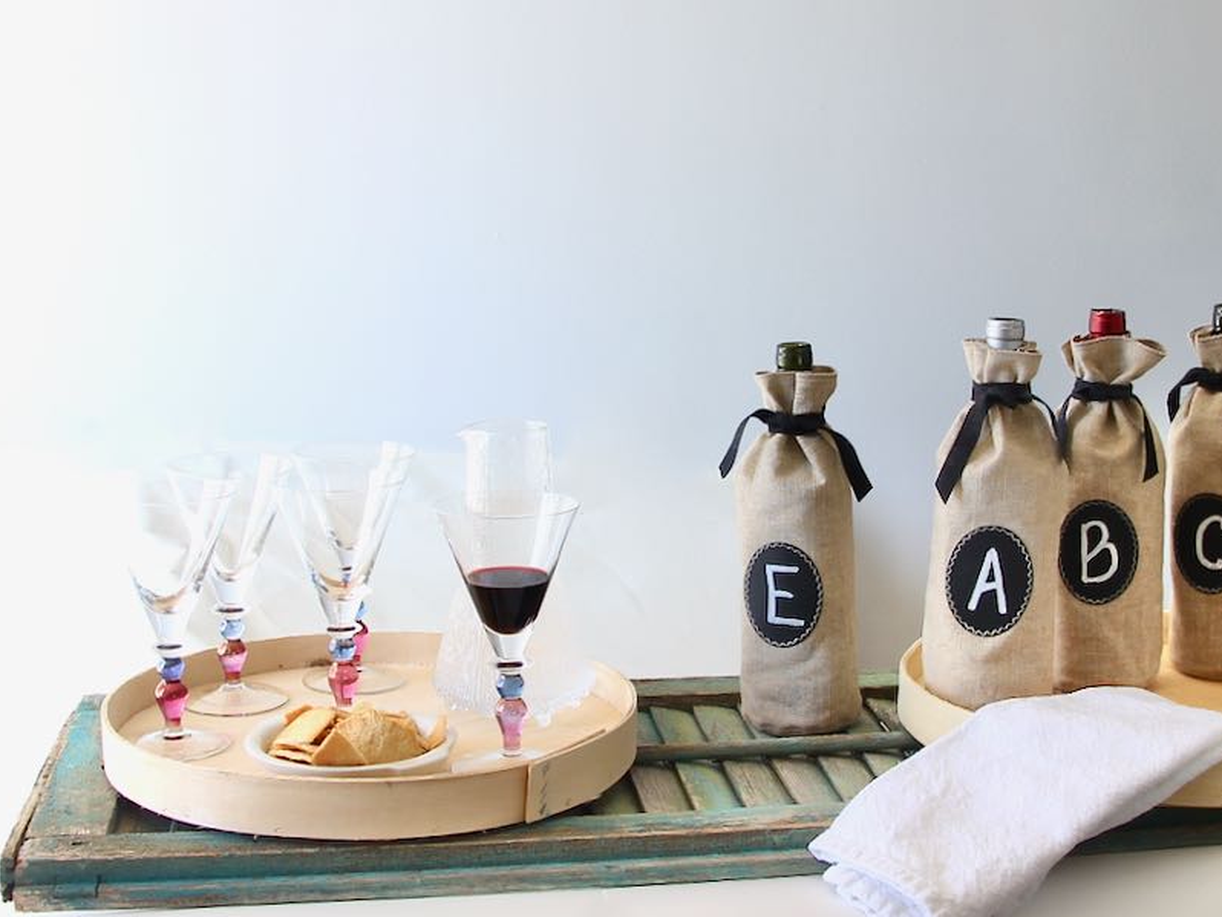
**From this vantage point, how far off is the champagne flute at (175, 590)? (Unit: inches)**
73.0

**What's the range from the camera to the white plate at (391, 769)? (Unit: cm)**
177.7

